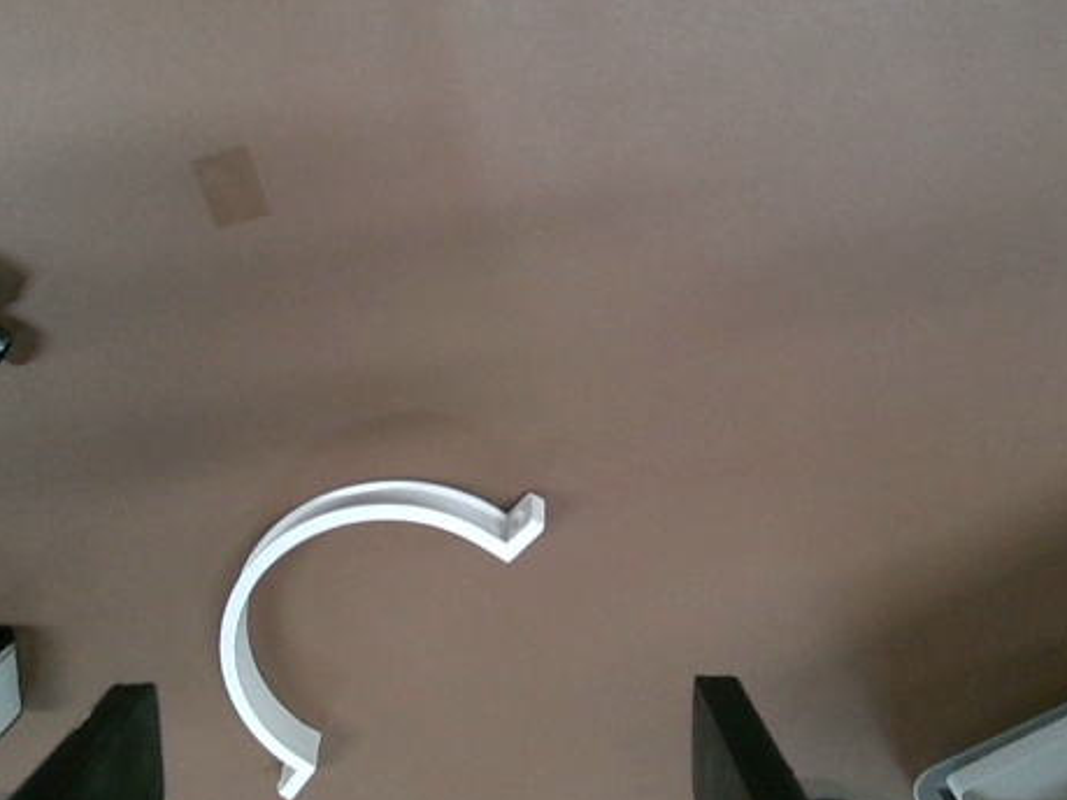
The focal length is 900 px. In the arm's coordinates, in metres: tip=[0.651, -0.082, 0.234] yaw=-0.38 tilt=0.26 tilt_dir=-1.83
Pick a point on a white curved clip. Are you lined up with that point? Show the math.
White curved clip: pixel (266, 563)
Where the gripper would land: (446, 317)
Gap right in the image ≈ -0.084 m
Gap up in the image ≈ -0.108 m
Image right, in the arm's axes = (cos(yaw), sin(yaw)) = (cos(-0.38), sin(-0.38)) = (0.929, -0.371)
Image up, in the arm's axes = (-sin(yaw), cos(yaw)) = (0.371, 0.929)
Move = gap right · image right + gap up · image up = -0.084 · (0.929, -0.371) + (-0.108) · (0.371, 0.929) = (-0.118, -0.069) m
New position = tip + move = (0.651, -0.082) + (-0.118, -0.069) = (0.533, -0.151) m
Length of the move = √((-0.118)² + (-0.069)²) = 0.137 m
Lined up (within 0.02 m)? 0.137 ≥ 0.02, so no
